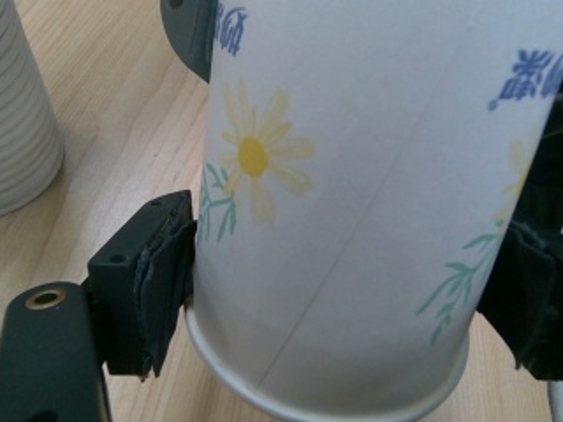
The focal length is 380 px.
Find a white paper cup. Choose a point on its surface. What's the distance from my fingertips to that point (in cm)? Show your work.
Where the fingertips would meet: at (319, 218), depth ≈ 11.2 cm
White paper cup: at (382, 97), depth ≈ 5.2 cm
Ahead = object depth − fingertip depth = 5.2 − 11.2 = -6.0 cm
Right of the fingertips ≈ 0.4 cm
Down from the fingertips ≈ -1.8 cm
Total distance = √(ahead² + right² + down²) = √((-6.0)² + 0.4² + (-1.8)²) = 6.3 cm
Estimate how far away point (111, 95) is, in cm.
21.5
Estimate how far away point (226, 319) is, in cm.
7.7
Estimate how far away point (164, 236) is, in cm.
7.9
